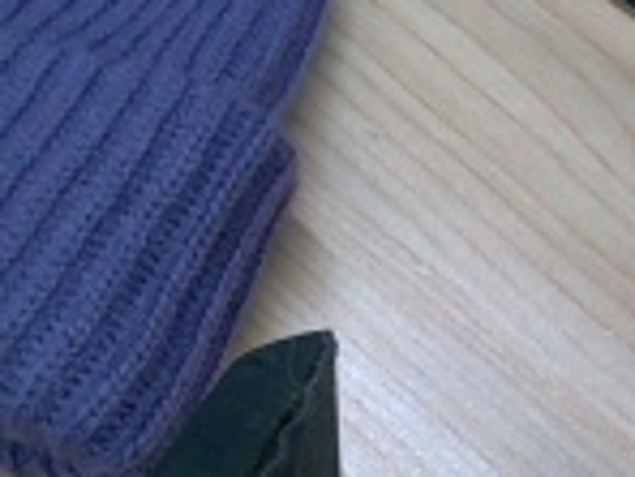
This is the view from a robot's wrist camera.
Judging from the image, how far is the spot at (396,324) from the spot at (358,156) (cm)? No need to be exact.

About 4 centimeters.

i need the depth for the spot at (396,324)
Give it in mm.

The camera is 158 millimeters from the spot at (396,324).

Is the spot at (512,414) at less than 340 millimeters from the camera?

yes

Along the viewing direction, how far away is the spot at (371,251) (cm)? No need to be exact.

About 17 centimeters.

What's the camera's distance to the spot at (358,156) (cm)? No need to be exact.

Around 18 centimeters.

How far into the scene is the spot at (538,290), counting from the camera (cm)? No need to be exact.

That's 16 centimeters.

